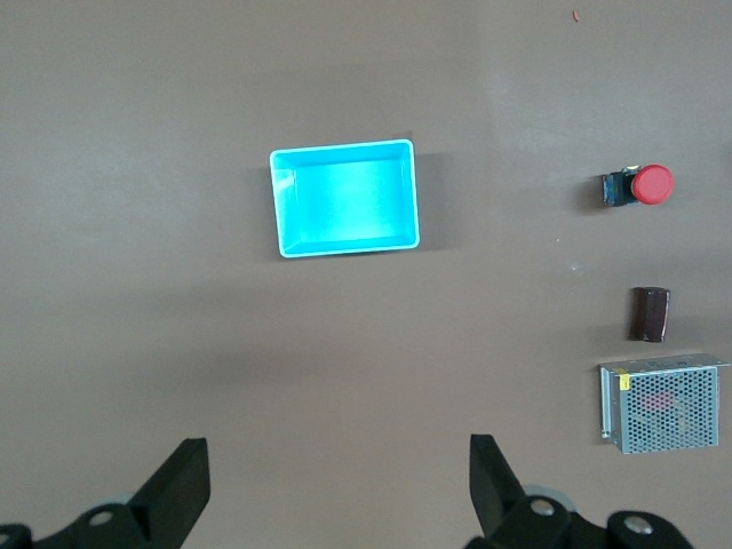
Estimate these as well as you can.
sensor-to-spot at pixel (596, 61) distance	49cm
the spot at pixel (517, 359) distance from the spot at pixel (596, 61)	35cm
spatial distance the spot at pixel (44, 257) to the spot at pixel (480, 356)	55cm
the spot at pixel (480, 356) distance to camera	54cm
